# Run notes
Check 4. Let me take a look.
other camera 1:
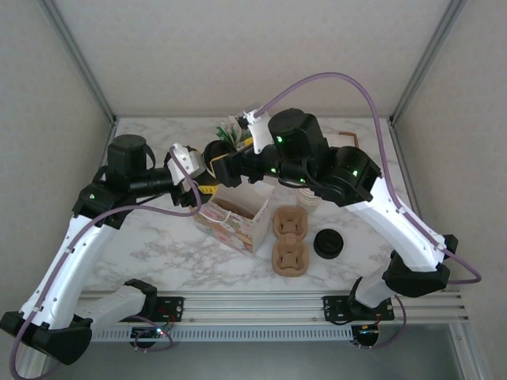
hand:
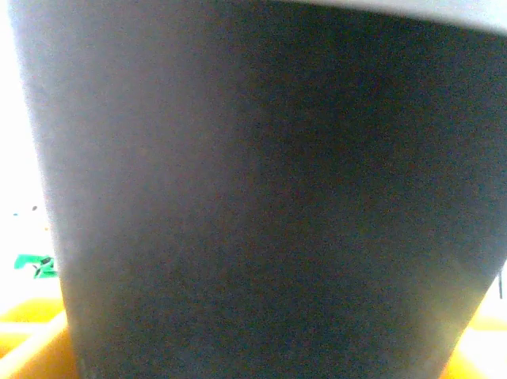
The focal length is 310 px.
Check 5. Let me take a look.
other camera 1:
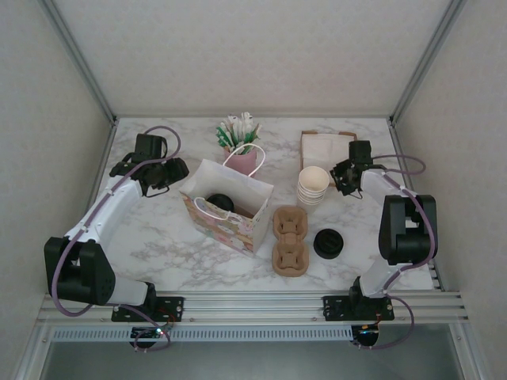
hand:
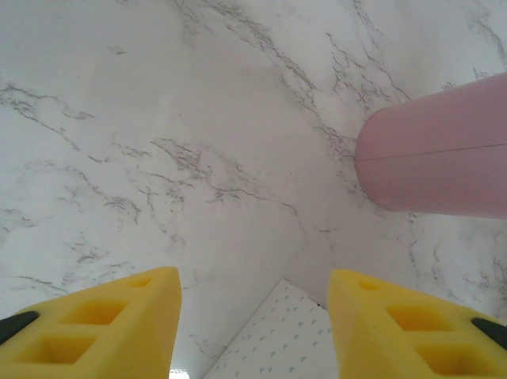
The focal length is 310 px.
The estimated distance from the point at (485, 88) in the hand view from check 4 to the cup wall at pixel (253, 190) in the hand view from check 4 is 3.4 centimeters.
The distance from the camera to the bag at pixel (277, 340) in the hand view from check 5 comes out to 21.0 centimeters.
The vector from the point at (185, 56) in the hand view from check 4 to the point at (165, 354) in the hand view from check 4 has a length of 5.3 centimeters.
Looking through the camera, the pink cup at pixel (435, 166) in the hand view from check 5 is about 21.7 centimeters away.
